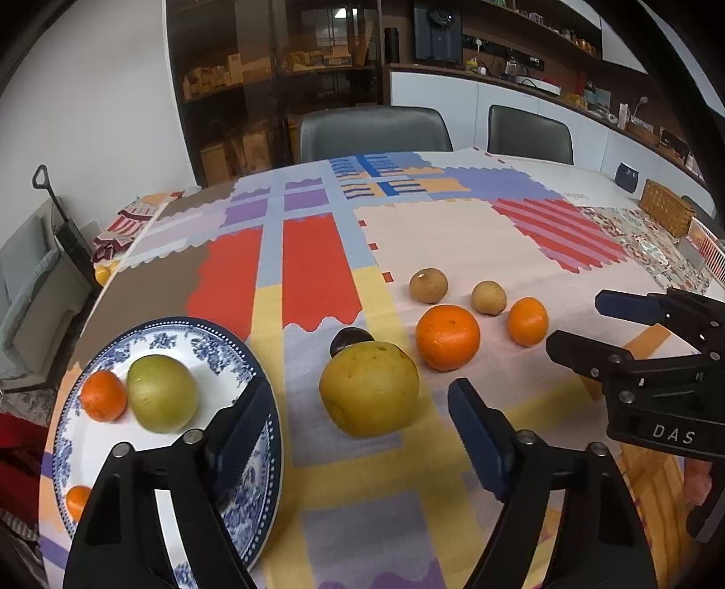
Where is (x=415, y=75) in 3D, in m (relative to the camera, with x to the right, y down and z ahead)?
(0.209, -0.867, 0.756)

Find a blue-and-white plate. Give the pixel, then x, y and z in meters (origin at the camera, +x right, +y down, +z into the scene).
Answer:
(254, 363), at (-0.064, 0.034, 0.160)

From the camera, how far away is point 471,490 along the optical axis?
0.113 m

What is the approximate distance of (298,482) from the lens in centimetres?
12.2

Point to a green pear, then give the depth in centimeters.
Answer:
(162, 393), 11.6 centimeters

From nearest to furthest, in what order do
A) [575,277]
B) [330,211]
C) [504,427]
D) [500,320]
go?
[504,427], [500,320], [575,277], [330,211]

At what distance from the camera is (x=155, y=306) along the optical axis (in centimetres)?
22.5

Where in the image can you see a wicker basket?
(666, 213)

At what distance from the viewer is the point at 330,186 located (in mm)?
389

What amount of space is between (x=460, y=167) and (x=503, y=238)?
26.7 centimetres

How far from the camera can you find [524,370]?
6.31 inches

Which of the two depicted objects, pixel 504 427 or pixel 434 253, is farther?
pixel 434 253

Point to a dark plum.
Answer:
(351, 340)

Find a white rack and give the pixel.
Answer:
(709, 247)

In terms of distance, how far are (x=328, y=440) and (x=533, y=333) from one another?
14.4cm

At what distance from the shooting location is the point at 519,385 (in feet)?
0.502

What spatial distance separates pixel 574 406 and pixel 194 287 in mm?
333

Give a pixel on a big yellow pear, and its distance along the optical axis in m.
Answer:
(369, 388), 0.115 m

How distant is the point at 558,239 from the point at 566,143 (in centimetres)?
78.2

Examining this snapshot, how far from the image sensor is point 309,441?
0.139 m

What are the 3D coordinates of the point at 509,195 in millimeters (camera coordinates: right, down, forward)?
(234, -177, 365)

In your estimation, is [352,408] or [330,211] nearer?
[352,408]

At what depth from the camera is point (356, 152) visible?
1.775 feet
